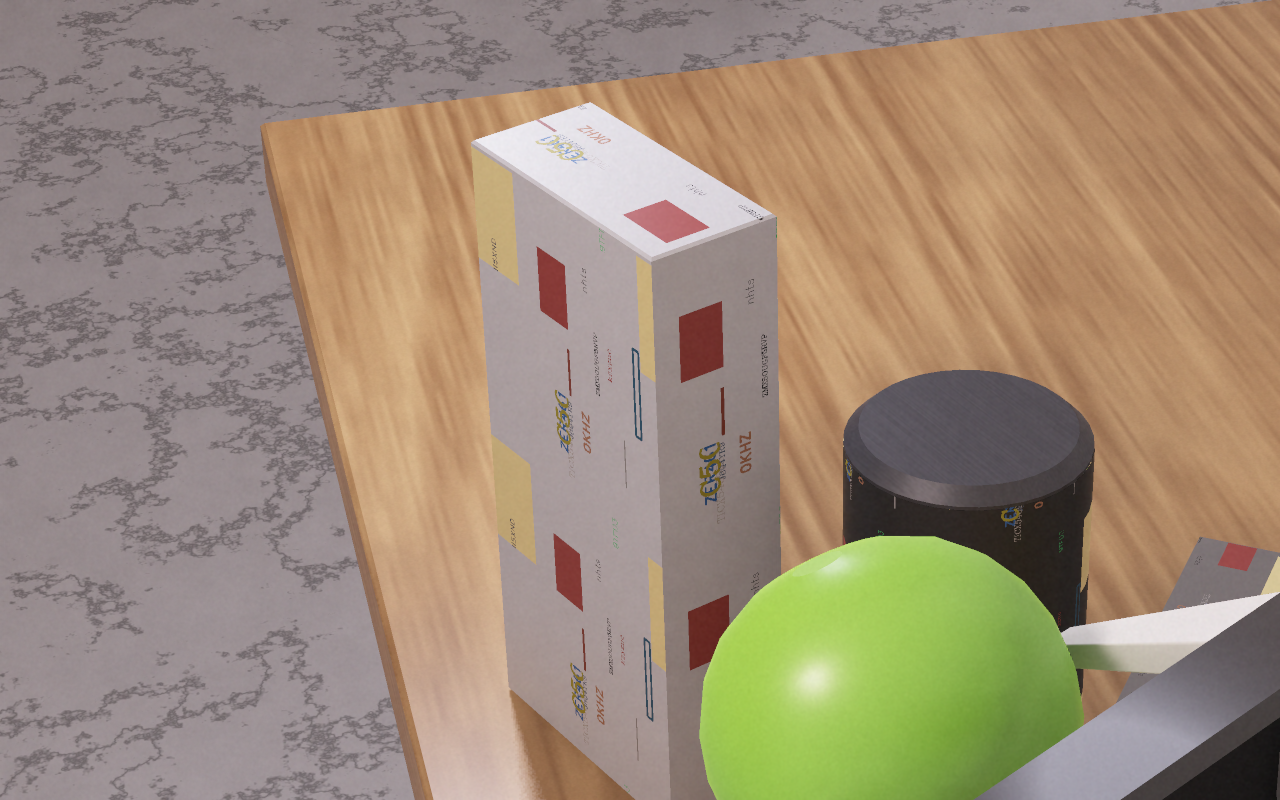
Under 0.6 m from the camera, the box at x=625, y=430? Yes or no? No.
Is pixel x=351, y=678 located more distant from the camera compared to pixel x=1178, y=250? Yes or no? Yes.
Which of pixel x=472, y=241 or pixel x=767, y=651 is the shorter distance from the camera? pixel x=767, y=651
how far apart pixel x=752, y=154 and the box at x=625, y=430
Answer in meters. 0.430
Which is the far one, pixel x=732, y=631 or pixel x=1098, y=505? pixel x=1098, y=505
Camera-to-pixel x=752, y=154 range, in meters? 1.217
